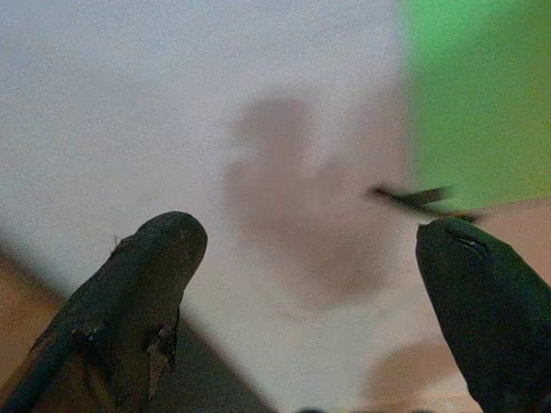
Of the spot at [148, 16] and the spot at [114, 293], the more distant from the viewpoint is the spot at [148, 16].
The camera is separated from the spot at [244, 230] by 386 millimeters.
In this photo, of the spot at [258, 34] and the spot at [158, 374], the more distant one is the spot at [258, 34].
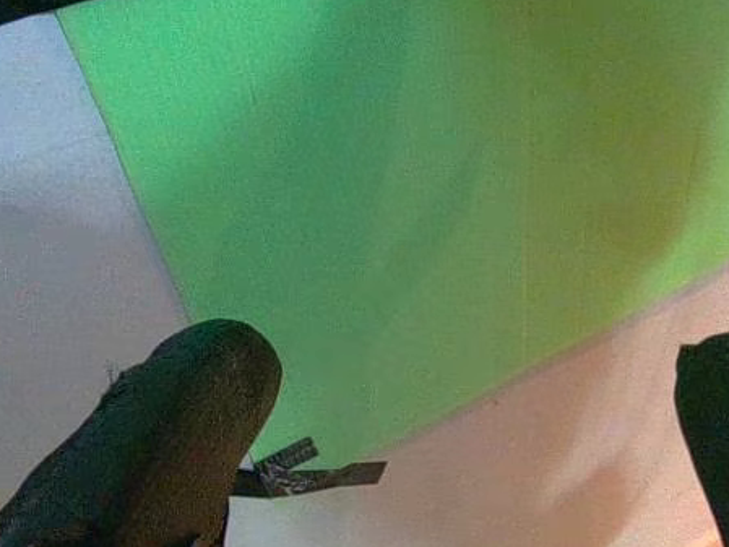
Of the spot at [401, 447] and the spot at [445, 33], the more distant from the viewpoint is the spot at [401, 447].
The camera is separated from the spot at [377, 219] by 281 millimeters.
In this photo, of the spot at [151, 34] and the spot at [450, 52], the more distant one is the spot at [450, 52].
